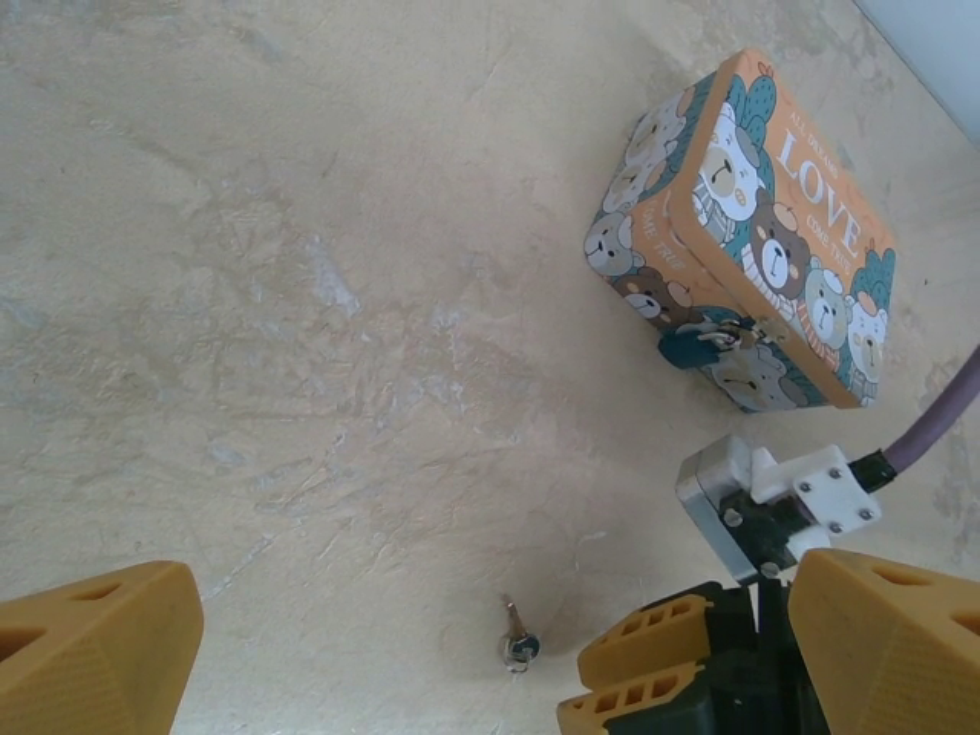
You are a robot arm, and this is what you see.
If the dark blue-green padlock at [692, 345] is dragged toward the key at [519, 640], which side of the dark blue-green padlock at [692, 345] trails, right or left? right
Which way would you flick the key at [519, 640], right or left from the camera's view, to shrink its gap to the dark blue-green padlock at [692, 345]? right
Reading the photo as a north-up map, which of the dark blue-green padlock at [692, 345] or the key at [519, 640] would you reach first when walking in from its southern edge? the key
If a level laser beam moves upward across the image from its bottom, which of the key at [519, 640] or the dark blue-green padlock at [692, 345] does it cross first? the key
